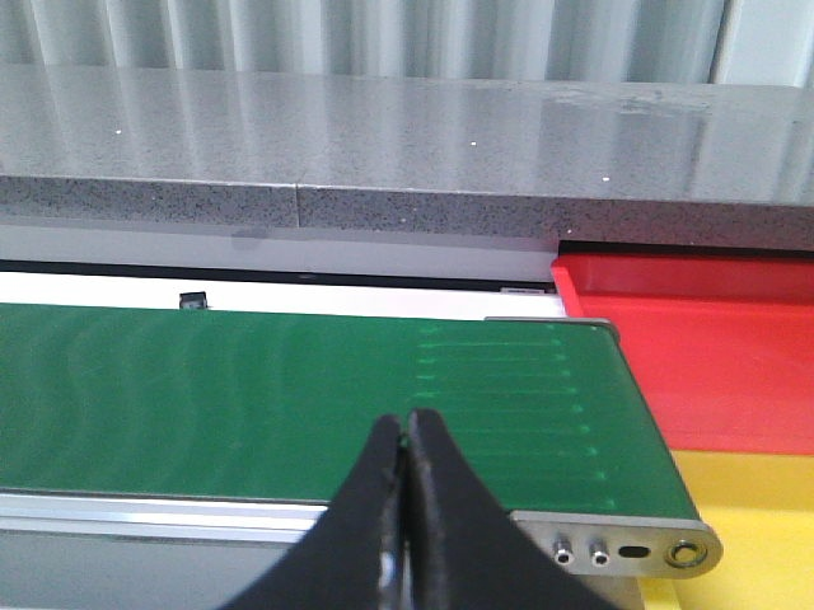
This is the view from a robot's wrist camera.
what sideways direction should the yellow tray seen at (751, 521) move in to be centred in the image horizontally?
left

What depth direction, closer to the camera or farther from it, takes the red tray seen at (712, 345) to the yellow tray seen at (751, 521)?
closer

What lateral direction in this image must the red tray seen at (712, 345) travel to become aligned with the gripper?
left

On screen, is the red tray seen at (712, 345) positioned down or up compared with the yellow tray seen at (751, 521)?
up

